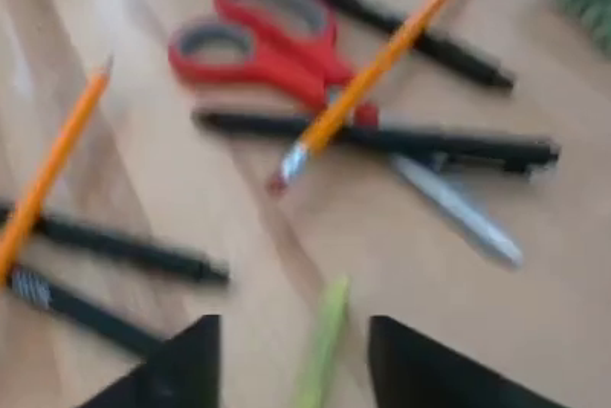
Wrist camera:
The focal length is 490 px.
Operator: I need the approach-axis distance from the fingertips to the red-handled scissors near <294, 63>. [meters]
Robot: 0.138 meters
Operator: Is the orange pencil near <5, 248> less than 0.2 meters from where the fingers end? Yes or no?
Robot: yes
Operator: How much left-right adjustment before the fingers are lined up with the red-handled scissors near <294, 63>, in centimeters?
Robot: 1.1 centimeters to the right
